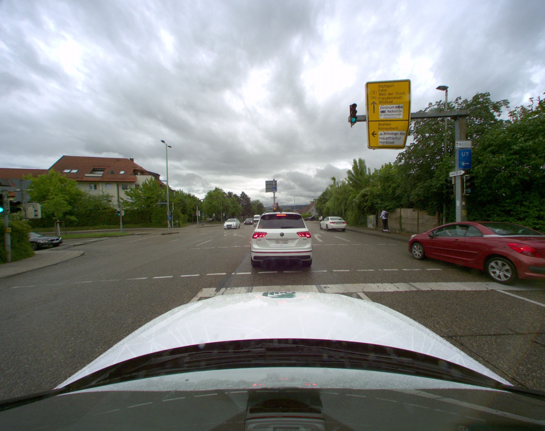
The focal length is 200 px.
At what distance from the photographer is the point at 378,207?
1927 centimetres

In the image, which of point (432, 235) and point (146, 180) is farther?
point (146, 180)

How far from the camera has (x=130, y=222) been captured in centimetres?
3401

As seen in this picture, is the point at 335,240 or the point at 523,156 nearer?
the point at 523,156

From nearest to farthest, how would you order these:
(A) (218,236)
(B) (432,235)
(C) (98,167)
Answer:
(B) (432,235) < (A) (218,236) < (C) (98,167)

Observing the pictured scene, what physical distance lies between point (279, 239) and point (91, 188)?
158ft

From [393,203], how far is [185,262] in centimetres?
1694

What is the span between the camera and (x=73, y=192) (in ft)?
104

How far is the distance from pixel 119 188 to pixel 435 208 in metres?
48.7

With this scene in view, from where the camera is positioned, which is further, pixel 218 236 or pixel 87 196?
pixel 87 196

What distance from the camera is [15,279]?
19.9 feet

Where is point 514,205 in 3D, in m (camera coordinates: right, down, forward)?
(10.07, -0.36, 8.63)

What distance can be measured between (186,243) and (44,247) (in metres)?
13.1

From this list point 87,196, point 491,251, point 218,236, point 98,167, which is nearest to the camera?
point 491,251

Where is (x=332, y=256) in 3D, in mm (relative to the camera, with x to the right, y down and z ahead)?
(2123, 1549, 7686)

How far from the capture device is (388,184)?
17719 millimetres

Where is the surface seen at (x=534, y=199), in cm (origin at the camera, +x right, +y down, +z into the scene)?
(1008, -56, 796)

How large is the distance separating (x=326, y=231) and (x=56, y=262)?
705 inches

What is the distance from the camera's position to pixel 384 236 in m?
14.8

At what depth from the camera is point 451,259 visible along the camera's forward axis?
5846 millimetres

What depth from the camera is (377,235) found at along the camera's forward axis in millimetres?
15641

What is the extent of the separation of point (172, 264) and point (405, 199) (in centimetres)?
1522

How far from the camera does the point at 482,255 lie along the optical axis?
4.95 meters
